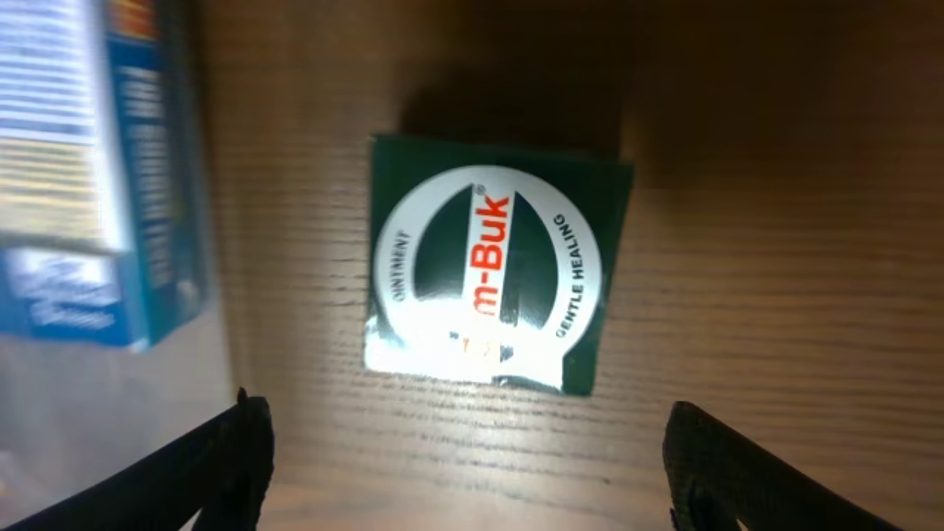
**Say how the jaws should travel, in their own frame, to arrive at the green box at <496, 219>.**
Right: 0.7 cm; up: 3.3 cm; forward: 3.6 cm.

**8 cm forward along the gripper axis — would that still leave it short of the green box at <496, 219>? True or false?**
False.

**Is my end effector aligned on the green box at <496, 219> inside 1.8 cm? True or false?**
False.

